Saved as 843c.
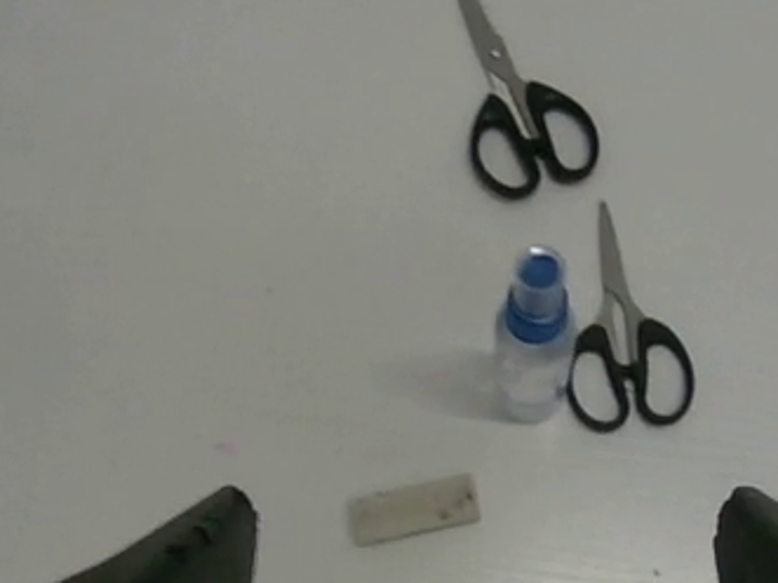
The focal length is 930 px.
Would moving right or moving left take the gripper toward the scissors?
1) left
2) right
2

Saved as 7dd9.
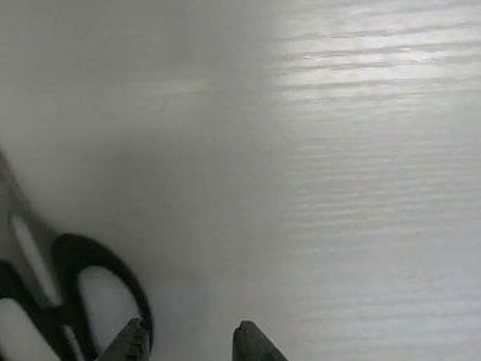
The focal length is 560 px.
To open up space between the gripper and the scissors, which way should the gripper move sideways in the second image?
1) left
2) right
2

